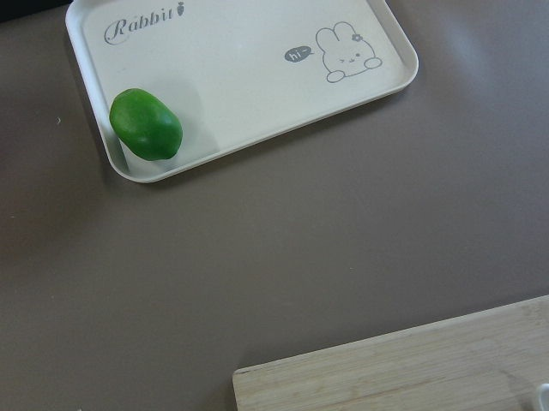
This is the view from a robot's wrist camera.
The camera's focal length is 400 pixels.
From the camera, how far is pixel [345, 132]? 14.9 inches
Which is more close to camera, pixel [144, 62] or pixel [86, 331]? Pixel [86, 331]
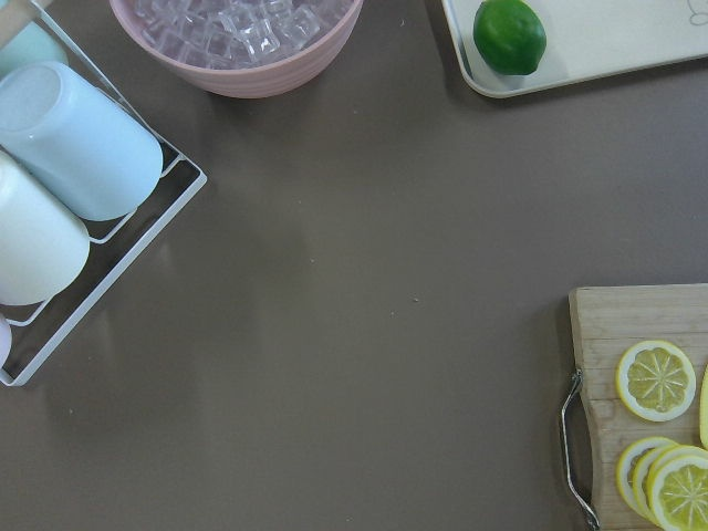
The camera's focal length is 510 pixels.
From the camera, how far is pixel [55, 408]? 15.5 inches
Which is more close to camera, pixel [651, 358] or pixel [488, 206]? Pixel [651, 358]
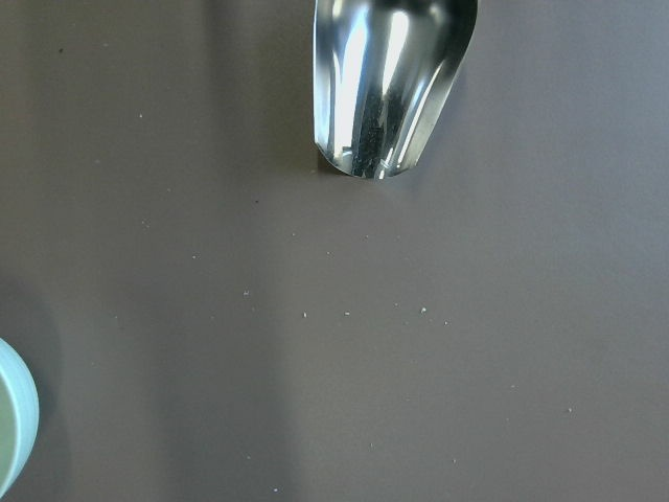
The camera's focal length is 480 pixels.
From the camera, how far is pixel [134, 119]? 12.9 inches
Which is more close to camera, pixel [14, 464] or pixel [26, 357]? Pixel [14, 464]
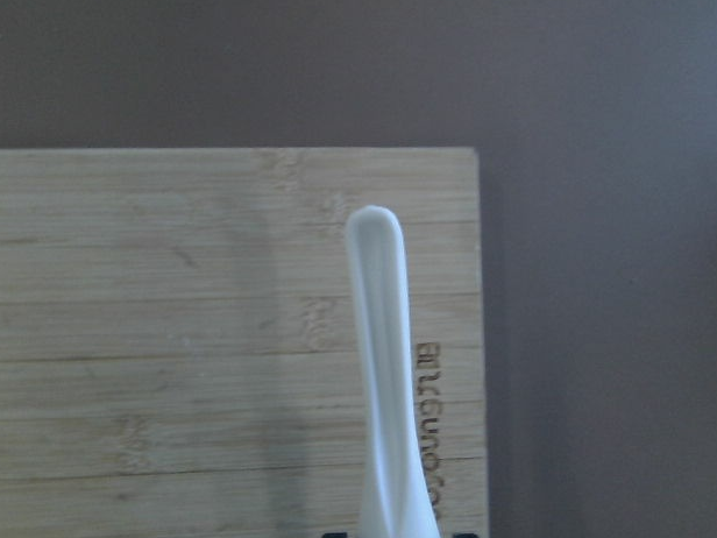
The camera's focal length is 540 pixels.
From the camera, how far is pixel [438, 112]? 10.0 inches
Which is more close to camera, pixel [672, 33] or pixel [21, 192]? Pixel [21, 192]
